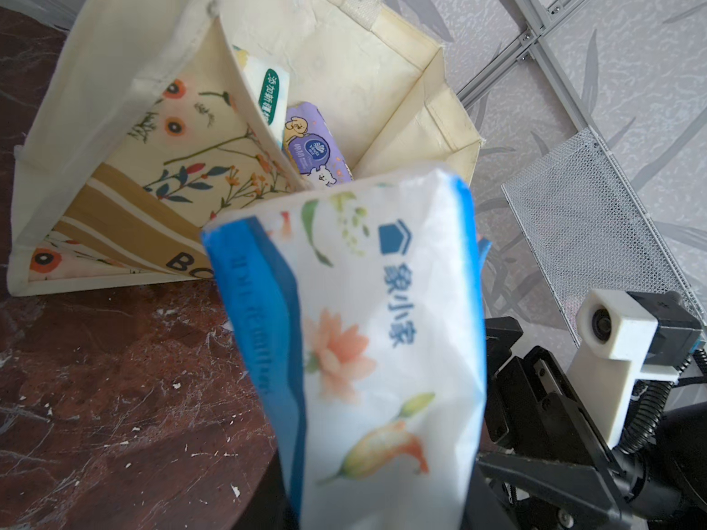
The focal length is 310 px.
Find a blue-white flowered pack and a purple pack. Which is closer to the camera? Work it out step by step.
Blue-white flowered pack: pixel (346, 267), depth ≈ 5.7 cm
Purple pack: pixel (313, 151), depth ≈ 33.7 cm
Comparison: 5.7 < 33.7
Closer: blue-white flowered pack
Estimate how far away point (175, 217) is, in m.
0.214
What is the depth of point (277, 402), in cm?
6.2
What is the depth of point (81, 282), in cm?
28.2
